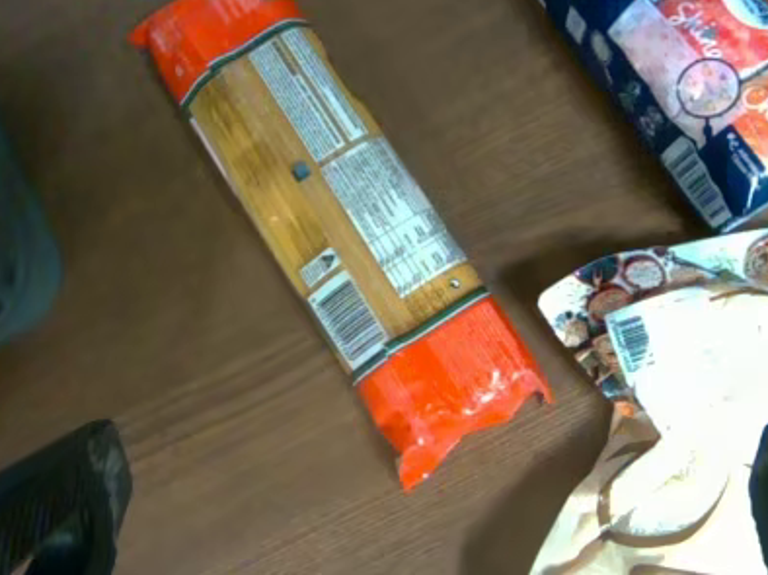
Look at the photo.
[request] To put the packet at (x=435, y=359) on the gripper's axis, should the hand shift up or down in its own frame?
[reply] down
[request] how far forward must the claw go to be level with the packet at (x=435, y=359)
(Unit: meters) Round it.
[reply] 0.18 metres
